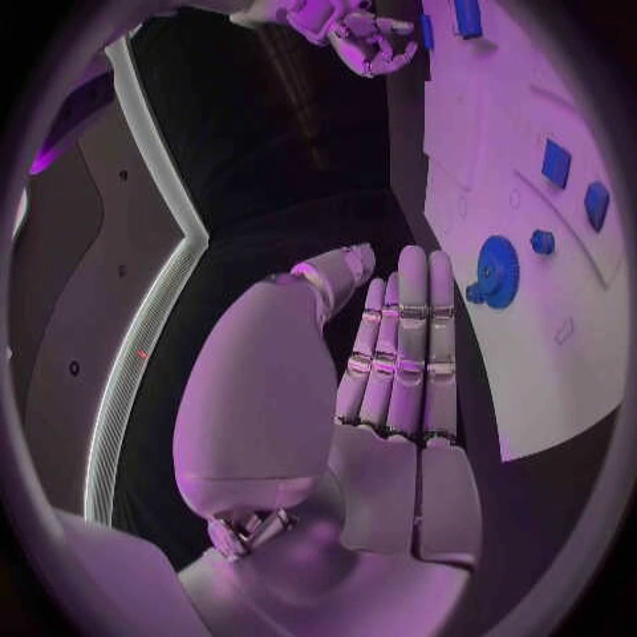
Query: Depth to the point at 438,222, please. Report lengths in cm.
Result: 30 centimetres
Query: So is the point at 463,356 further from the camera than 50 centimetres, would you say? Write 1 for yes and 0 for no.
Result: 0
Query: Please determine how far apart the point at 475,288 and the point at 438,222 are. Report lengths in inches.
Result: 8 inches
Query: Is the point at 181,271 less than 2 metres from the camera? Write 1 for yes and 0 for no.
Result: 1
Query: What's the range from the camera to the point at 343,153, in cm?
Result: 78 centimetres
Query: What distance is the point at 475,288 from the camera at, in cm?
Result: 16 centimetres
